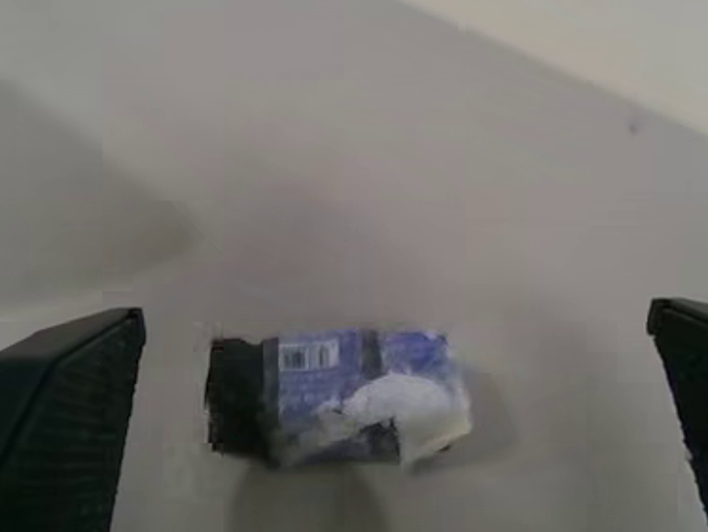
### pixel (207, 478) further than 0.087 meters from cam
Yes or no?
Yes

### Determine whether pixel (82, 443) or the small scrap at (336, 396) is closer to the camera.
pixel (82, 443)

### Of pixel (267, 390) and pixel (31, 449), which one is farther from the camera?
pixel (267, 390)

### Estimate the distance from the camera to pixel (426, 517). [m] Just the number.
0.122

### Depth of pixel (318, 387) from the viewer? [m] Just the number.
0.117

### What's the camera's distance to pixel (269, 370)? [m] Just the number.
0.120

